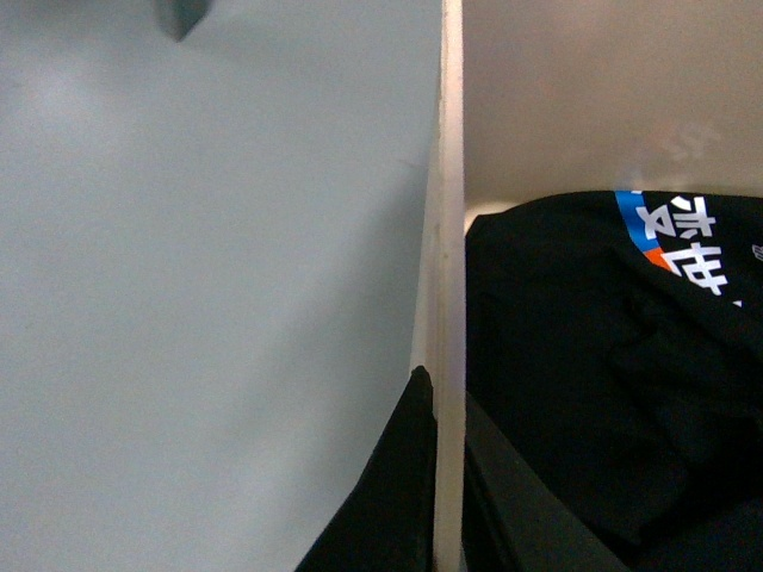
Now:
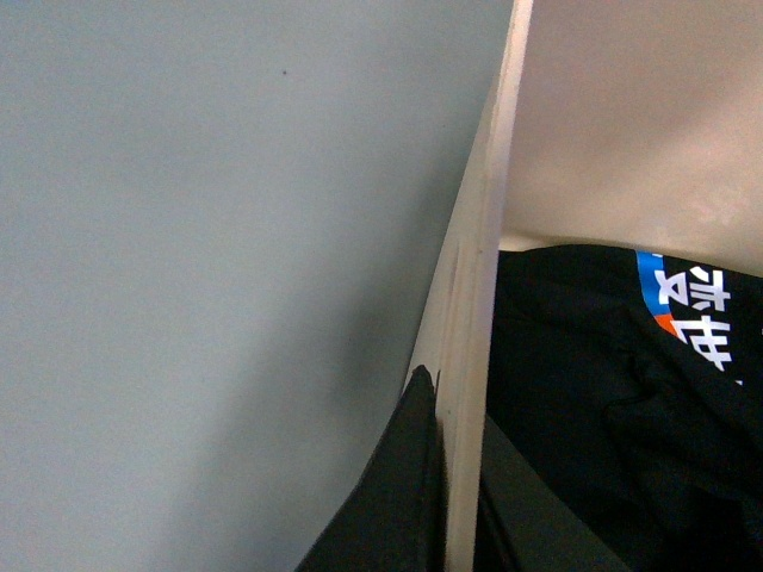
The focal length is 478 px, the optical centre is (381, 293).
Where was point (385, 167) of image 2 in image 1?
[318, 169]
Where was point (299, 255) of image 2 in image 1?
[271, 248]
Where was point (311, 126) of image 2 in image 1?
[256, 153]
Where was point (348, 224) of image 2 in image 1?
[301, 217]
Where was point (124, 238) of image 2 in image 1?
[138, 268]
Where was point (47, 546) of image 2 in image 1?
[141, 496]
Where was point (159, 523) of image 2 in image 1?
[217, 461]
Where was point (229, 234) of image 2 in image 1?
[215, 245]
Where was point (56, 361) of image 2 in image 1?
[112, 368]
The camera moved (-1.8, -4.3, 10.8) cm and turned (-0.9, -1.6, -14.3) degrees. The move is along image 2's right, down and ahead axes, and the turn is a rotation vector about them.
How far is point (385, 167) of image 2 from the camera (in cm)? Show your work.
In image 1: (318, 169)
Lens distortion: small
With the camera's turn undone = (318, 169) rotated by (0.9, 1.6, 14.3) degrees = (365, 151)
Parallax in x = 365 − 385 = -20 px
Pixels from centre = 365 − 381 = -16 px
Depth = (focal length × move right − pixels from centre × move ahead) ÷ parallax = (478 × (-1.8) − (-16) × 10.8) ÷ (-20) = (-860.4 − (-172.8)) ÷ (-20) = -687.6 ÷ (-20) = 34.4 cm
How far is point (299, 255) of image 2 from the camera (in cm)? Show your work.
In image 1: (271, 248)
Lens distortion: small
With the camera's turn undone = (271, 248) rotated by (0.9, 1.6, 14.3) degrees = (300, 217)
Parallax in y = 217 − 255 = -38 px
Pixels from centre = 217 − 293 = -76 px
Depth = (focal length × move down − pixels from centre × move ahead) ÷ parallax = (478 × (-4.3) − (-76) × 10.8) ÷ (-38) = (-2055.4 − (-820.8)) ÷ (-38) = -1234.6 ÷ (-38) = 32.5 cm
